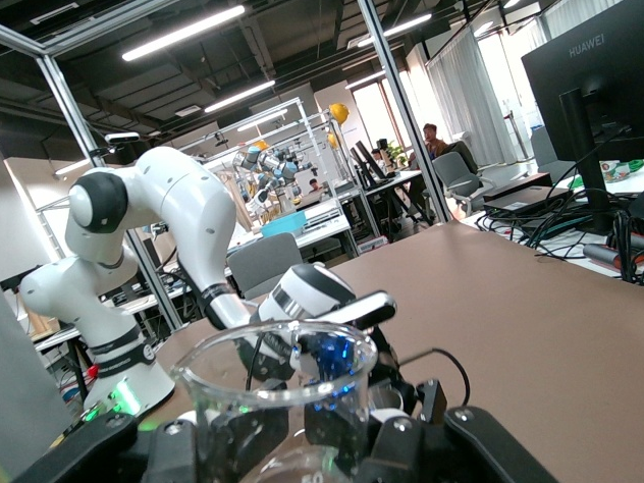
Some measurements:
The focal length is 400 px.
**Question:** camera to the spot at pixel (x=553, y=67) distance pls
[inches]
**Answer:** 38.0 in

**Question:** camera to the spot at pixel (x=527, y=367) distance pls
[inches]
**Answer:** 21.7 in

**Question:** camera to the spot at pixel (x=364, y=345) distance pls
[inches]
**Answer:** 4.9 in

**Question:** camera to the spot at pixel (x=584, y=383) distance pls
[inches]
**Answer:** 18.9 in

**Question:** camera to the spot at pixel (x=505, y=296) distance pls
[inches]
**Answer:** 30.6 in

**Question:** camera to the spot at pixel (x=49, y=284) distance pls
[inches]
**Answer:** 30.7 in

